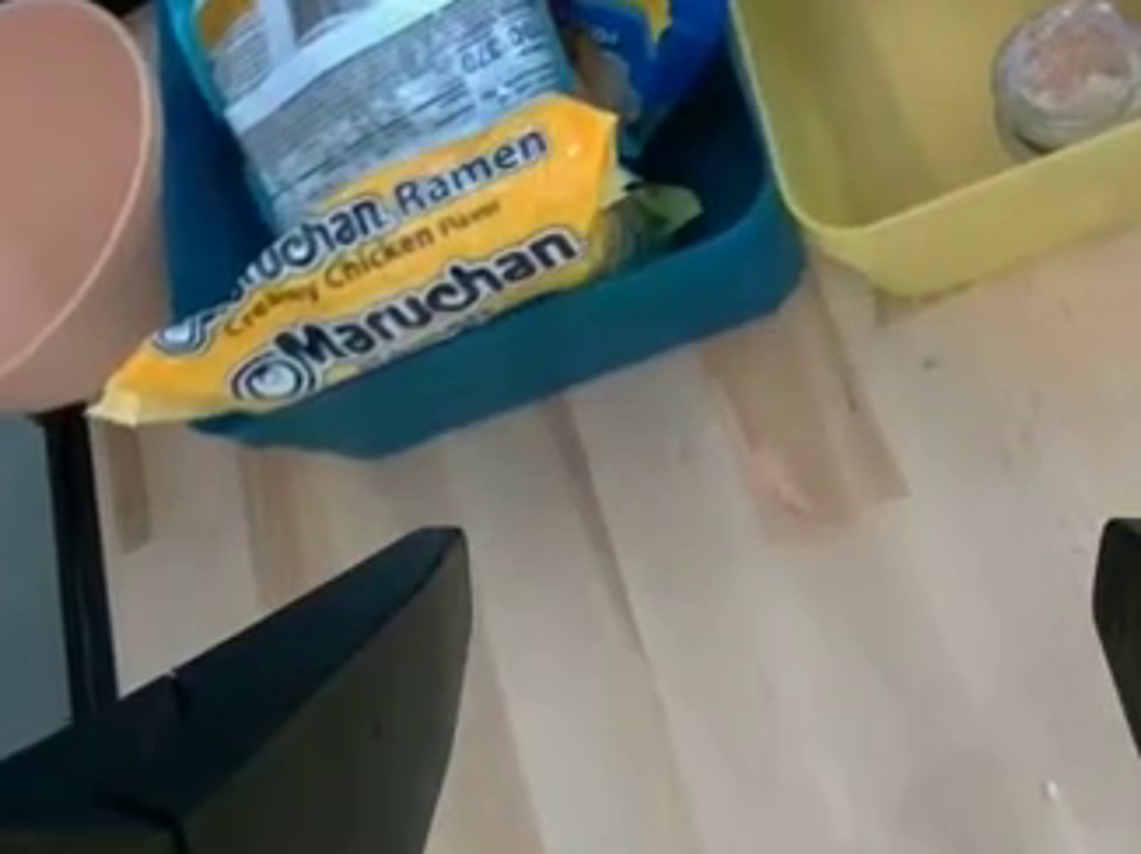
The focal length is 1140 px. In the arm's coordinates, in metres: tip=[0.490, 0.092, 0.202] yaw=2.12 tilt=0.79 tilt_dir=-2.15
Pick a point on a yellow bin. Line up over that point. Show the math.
Yellow bin: at (873, 19)
Where the gripper would land: (1068, 708)
Gap right in the image ≈ -0.038 m
Gap up in the image ≈ 0.212 m
Image right, in the arm's axes = (cos(yaw), sin(yaw)) = (cos(2.12), sin(2.12)) = (-0.522, 0.853)
Image up, in the arm's axes = (-sin(yaw), cos(yaw)) = (-0.853, -0.522)
Move = gap right * image right + gap up * image up = -0.038 * (-0.522, 0.853) + 0.212 * (-0.853, -0.522) = (-0.161, -0.143) m
Goal = tip + move = (0.490, 0.092) + (-0.161, -0.143) = (0.329, -0.051) m
Distance to move = sqrt((-0.161)^2 + (-0.143)^2) = 0.215 m
Lined up before moving (within 0.02 m)? 0.215 >= 0.02, so no
